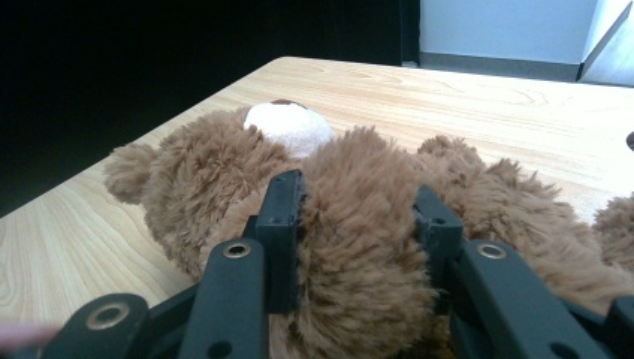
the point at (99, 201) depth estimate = 38 centimeters
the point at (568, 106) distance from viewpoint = 31 centimeters
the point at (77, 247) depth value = 32 centimeters
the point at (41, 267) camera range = 31 centimeters
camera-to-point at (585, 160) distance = 25 centimeters
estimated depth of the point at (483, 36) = 157 centimeters
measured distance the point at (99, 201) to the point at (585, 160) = 48 centimeters
